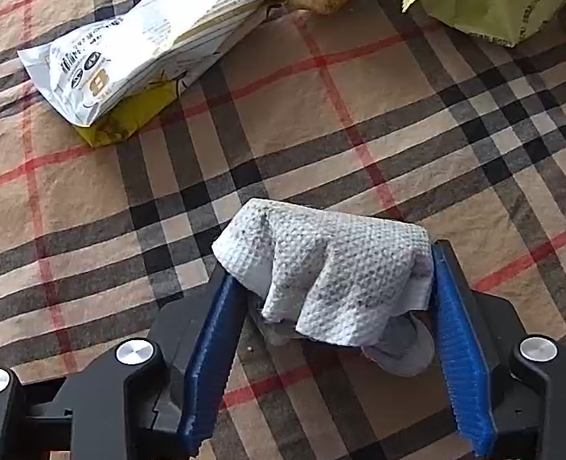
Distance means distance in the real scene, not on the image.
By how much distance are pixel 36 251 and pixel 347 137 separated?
10.3cm

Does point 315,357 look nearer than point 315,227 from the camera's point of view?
No

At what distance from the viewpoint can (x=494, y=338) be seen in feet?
0.28

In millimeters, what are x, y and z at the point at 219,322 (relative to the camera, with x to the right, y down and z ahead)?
(-13, 19, 97)

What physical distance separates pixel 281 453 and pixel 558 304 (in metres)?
0.09

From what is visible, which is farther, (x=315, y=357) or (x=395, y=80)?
(x=395, y=80)

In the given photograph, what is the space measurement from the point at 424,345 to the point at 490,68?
0.314 feet

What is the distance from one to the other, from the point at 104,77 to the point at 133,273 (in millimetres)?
58

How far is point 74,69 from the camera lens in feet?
0.47

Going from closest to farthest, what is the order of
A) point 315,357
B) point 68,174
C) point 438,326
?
point 438,326 → point 315,357 → point 68,174

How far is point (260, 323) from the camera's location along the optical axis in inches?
5.14

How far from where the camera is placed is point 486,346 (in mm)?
81

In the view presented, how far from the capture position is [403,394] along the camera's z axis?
4.82 inches

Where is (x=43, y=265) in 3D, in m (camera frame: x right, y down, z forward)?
(-0.073, 0.014, 0.139)

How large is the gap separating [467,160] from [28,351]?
0.14 meters

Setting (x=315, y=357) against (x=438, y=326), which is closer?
(x=438, y=326)

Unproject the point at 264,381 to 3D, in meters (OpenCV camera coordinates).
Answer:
(-0.005, 0.040, 0.126)

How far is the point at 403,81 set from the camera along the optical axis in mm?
151

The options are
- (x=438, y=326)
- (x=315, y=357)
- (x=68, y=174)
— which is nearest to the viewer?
(x=438, y=326)

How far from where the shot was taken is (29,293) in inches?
5.36

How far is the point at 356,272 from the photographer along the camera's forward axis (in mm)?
100

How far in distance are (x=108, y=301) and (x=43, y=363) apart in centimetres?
2.9

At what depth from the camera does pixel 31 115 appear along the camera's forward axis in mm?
156
